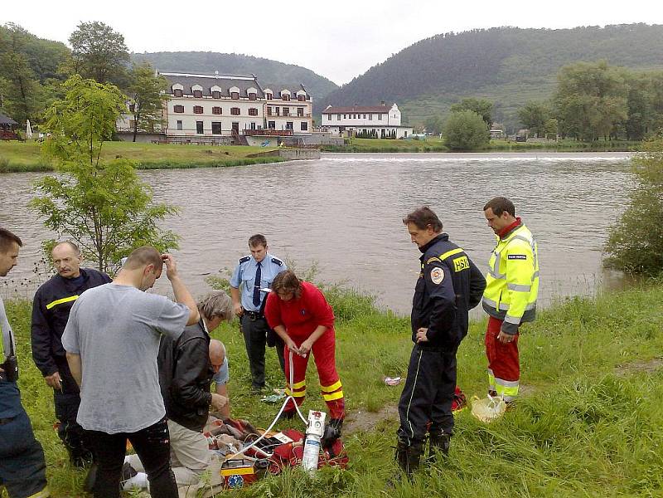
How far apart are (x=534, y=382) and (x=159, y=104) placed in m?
67.9

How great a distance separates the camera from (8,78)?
198 ft

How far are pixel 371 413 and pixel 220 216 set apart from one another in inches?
764

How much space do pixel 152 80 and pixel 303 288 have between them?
6566cm

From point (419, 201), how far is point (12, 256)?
26.1 meters

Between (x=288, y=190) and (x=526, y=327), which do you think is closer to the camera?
(x=526, y=327)

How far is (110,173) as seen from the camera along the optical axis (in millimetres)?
8555

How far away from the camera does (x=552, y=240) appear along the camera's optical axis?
720 inches

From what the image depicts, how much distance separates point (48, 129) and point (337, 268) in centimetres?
838

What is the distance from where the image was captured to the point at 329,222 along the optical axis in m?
23.0

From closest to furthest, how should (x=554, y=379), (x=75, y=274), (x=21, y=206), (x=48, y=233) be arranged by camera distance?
(x=75, y=274)
(x=554, y=379)
(x=48, y=233)
(x=21, y=206)

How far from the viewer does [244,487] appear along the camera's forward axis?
13.5 feet

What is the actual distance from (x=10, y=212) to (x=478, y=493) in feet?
81.5

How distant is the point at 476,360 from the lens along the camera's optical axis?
22.1 feet

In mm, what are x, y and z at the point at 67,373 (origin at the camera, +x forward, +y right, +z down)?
(4496, -2180, 1023)

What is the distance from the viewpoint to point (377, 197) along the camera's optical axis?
30.5 metres

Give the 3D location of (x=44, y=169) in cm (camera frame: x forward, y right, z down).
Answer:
(4091, -2158, -595)

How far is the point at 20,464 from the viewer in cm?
375

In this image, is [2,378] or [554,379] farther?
[554,379]

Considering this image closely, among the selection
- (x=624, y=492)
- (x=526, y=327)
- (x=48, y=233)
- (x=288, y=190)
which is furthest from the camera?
(x=288, y=190)

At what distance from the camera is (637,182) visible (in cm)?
1416

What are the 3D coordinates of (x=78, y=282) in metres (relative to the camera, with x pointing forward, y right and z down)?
(4.56, -2.12, 0.28)

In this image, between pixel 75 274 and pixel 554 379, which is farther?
pixel 554 379
